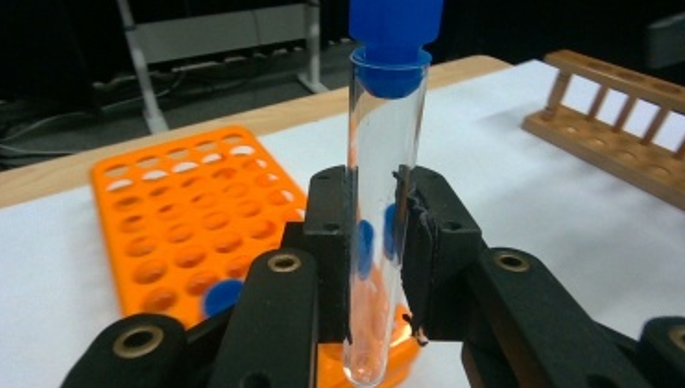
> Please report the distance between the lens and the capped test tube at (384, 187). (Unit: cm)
7.3
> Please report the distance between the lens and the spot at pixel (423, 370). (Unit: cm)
23.2
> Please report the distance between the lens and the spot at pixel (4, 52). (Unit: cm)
141.1
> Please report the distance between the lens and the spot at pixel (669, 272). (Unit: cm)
29.7
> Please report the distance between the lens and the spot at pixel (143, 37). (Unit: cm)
147.6
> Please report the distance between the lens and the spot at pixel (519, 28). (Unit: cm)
120.1
